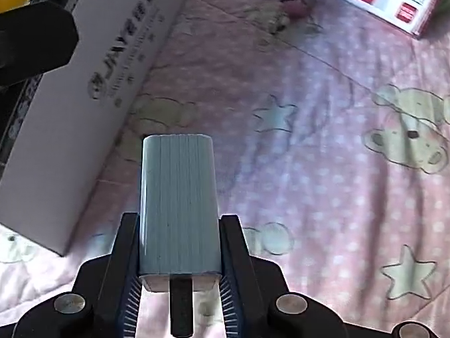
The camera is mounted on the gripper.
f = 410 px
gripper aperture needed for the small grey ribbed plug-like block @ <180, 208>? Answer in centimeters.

Best guess: 2.0 cm.

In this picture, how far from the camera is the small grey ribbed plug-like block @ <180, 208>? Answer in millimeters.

Somewhere near 107 mm.

